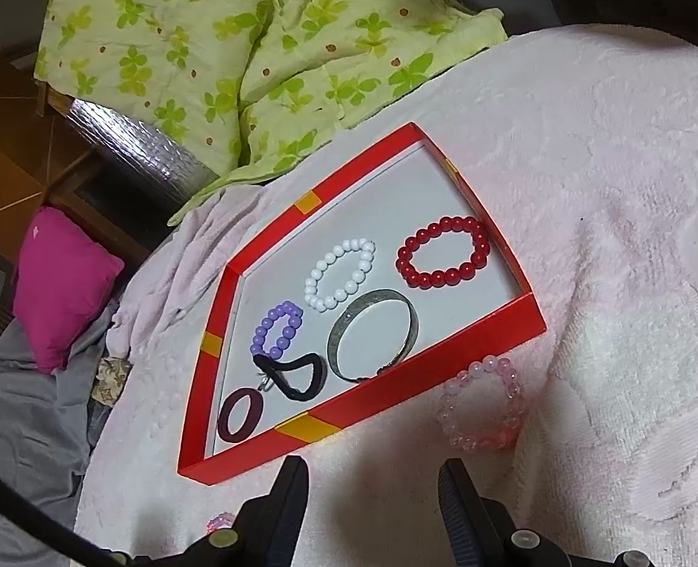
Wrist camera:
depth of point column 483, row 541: 6.5cm
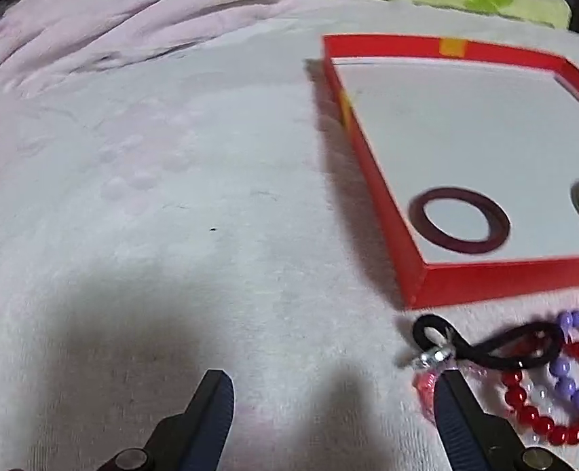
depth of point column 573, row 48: 49.1cm
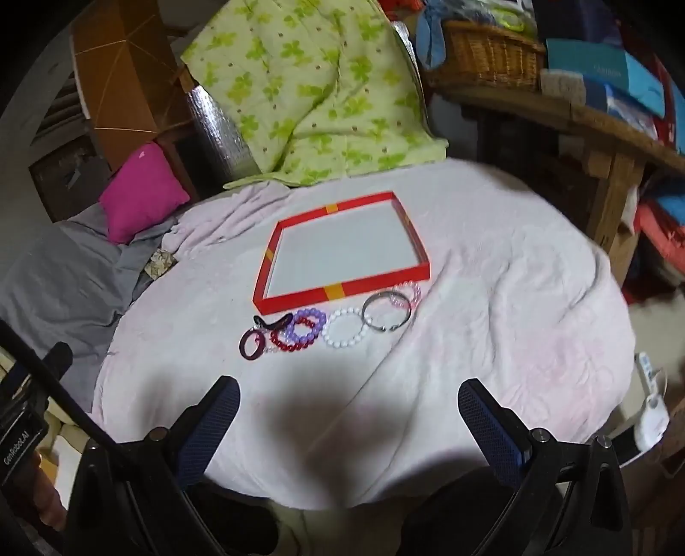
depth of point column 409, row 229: 44.4cm
